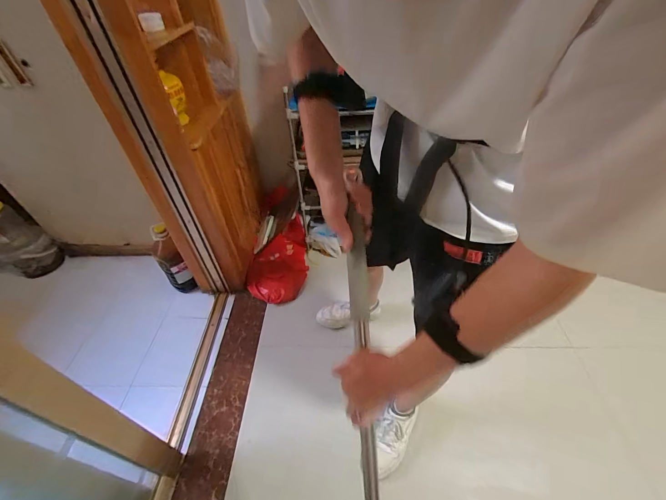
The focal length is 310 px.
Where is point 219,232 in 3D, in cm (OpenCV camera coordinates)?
(-41.7, -6.5, 113.7)

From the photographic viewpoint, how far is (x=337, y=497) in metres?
0.987

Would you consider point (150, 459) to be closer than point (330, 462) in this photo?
No

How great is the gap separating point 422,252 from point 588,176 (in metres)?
0.441

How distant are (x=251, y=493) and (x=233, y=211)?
3.150 feet

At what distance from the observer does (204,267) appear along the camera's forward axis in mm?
1278

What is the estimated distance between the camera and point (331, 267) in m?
1.535

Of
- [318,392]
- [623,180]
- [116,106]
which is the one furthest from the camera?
[318,392]

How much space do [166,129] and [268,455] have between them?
105.8cm

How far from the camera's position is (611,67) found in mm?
150

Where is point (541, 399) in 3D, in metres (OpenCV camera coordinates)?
(0.735, 0.525, 1.086)

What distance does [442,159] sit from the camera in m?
0.416

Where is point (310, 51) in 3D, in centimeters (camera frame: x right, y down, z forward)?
(-3.1, -28.0, 43.5)

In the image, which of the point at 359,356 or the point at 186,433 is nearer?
the point at 359,356

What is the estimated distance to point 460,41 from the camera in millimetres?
200

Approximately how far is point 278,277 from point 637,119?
1.329 metres

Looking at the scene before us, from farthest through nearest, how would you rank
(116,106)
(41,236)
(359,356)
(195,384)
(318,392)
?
(41,236)
(318,392)
(195,384)
(116,106)
(359,356)

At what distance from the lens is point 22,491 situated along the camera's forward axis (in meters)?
0.668

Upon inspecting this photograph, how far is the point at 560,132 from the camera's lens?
0.579 ft

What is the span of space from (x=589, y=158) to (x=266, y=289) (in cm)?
130.7

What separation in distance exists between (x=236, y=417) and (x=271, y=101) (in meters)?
1.285

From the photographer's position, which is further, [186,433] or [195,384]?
[195,384]

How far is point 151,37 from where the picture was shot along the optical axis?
2.648 ft
